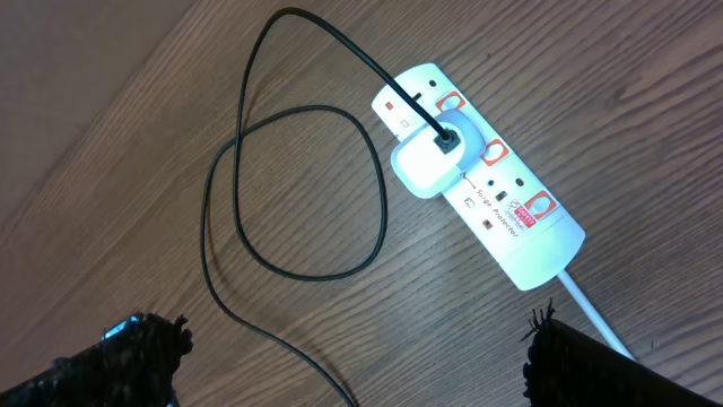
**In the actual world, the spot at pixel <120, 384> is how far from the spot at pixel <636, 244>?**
About 13.2 inches apart.

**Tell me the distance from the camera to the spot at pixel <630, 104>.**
Close to 11.2 inches.

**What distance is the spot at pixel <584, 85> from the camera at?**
Its depth is about 11.6 inches.

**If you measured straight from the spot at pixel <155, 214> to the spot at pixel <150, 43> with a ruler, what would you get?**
~8.3 inches

